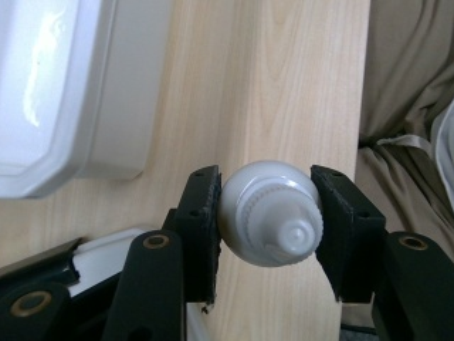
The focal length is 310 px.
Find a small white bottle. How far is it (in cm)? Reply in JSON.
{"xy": [268, 215], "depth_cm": 8.0}
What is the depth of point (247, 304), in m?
0.221
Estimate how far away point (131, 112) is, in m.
0.179
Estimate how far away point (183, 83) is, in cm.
23.2
